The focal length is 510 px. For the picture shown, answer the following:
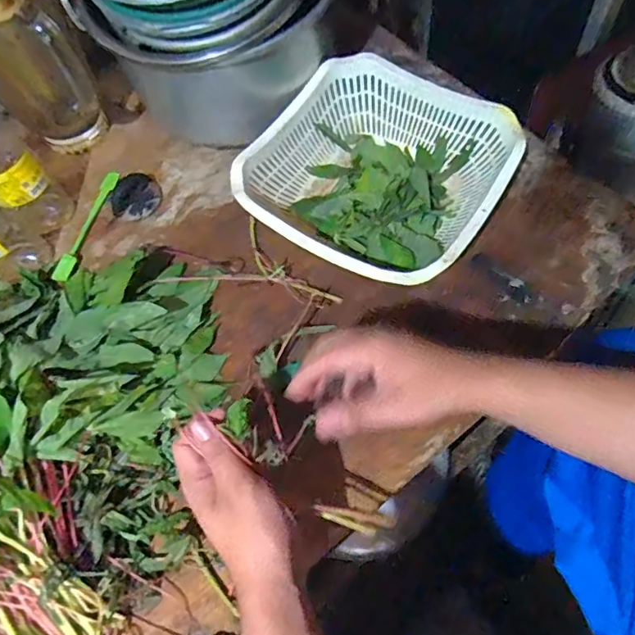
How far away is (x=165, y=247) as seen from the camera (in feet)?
2.187

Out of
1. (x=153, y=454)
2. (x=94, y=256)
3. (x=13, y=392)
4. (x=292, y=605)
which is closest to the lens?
(x=292, y=605)

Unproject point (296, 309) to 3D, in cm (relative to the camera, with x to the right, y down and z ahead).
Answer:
(-2.5, -1.0, 60.9)

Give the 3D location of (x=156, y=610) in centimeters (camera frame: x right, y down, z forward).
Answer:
(-15.1, 27.7, 49.0)

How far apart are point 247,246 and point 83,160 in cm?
29.0

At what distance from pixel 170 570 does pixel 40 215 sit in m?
0.484

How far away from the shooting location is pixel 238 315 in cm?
61.8

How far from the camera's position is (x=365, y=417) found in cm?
39.2

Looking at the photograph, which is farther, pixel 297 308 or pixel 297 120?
pixel 297 120

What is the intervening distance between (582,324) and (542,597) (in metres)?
0.470

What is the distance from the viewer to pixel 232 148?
0.726 meters

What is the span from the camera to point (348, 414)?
393mm

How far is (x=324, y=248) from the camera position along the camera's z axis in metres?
0.554

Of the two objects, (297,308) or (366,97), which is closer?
(297,308)

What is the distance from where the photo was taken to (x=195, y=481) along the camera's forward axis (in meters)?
0.407

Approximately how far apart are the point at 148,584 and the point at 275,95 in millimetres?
585

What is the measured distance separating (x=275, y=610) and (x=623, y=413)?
289 mm

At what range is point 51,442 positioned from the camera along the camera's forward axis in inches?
18.56

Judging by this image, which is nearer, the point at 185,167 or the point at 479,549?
the point at 185,167

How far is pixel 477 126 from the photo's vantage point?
63.4cm

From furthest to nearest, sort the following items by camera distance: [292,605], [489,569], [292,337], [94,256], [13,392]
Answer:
1. [489,569]
2. [94,256]
3. [292,337]
4. [13,392]
5. [292,605]

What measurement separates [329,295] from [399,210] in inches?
5.18

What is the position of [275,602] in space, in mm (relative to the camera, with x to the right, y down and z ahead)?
(-29, 197, 355)
